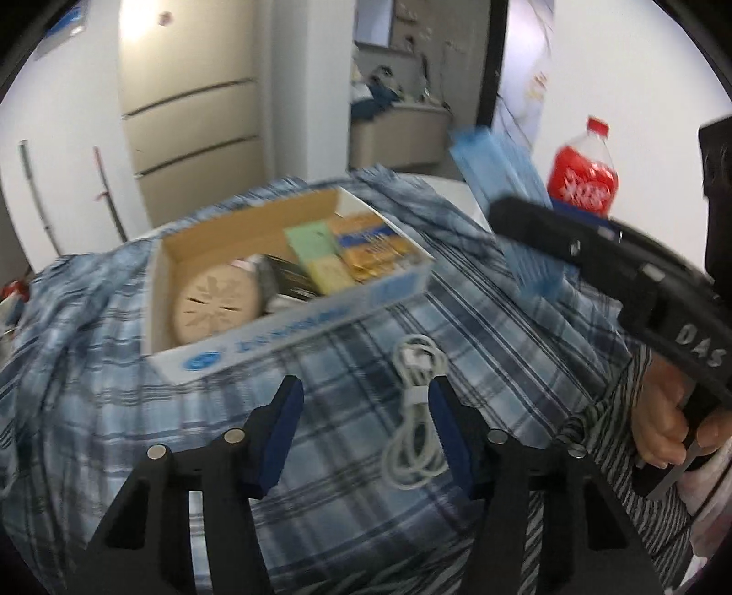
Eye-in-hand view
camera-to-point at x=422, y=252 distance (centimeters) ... 24.4
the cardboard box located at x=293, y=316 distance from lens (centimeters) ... 19.1
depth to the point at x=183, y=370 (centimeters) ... 16.7
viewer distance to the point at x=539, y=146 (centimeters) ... 44.6
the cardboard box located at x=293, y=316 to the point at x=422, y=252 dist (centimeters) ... 12.7
